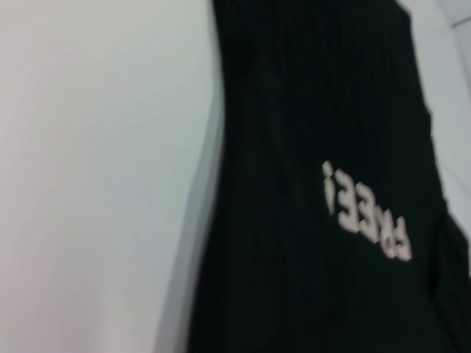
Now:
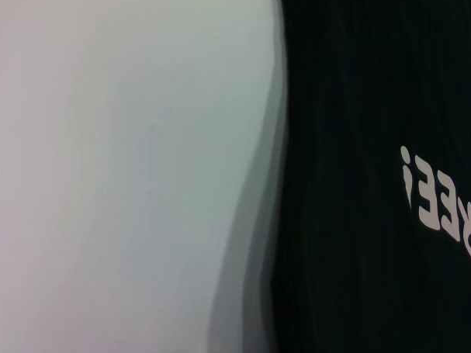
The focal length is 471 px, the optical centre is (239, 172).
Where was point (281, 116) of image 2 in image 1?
[218, 136]
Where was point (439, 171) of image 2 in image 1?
[360, 183]
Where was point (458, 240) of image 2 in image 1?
[375, 241]
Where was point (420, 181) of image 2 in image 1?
[341, 191]
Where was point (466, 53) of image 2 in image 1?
[387, 82]
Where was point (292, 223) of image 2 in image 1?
[226, 221]
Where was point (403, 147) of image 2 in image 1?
[326, 162]
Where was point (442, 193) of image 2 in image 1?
[361, 202]
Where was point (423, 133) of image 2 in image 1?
[344, 151]
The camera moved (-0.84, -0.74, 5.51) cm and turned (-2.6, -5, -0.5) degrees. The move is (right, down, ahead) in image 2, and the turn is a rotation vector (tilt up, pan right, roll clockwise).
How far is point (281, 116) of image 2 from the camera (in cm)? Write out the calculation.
Same point in image 1: (218, 136)
Lens distortion: small
With the camera's turn undone = (218, 136) rotated by (2.6, 5, 0.5) degrees = (260, 114)
Disparity in x = 260 - 281 = -21 px
Pixels from centre = 260 - 239 = 21 px
Depth = (focal length * move right - pixels from centre * move ahead) / disparity = (471 * (-0.84) - 21 * 5.51) / (-21) = (-395.64 - 115.71) / (-21) = -511.35 / (-21) = 24.4 cm
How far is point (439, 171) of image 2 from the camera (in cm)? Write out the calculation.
Same point in image 1: (360, 183)
Lens distortion: small
With the camera's turn undone = (360, 183) rotated by (2.6, 5, 0.5) degrees = (405, 163)
Disparity in x = 405 - 439 = -34 px
Pixels from centre = 405 - 239 = 166 px
Depth = (focal length * move right - pixels from centre * move ahead) / disparity = (471 * (-0.84) - 166 * 5.51) / (-34) = (-395.64 - 914.66) / (-34) = -1310.3 / (-34) = 38.5 cm
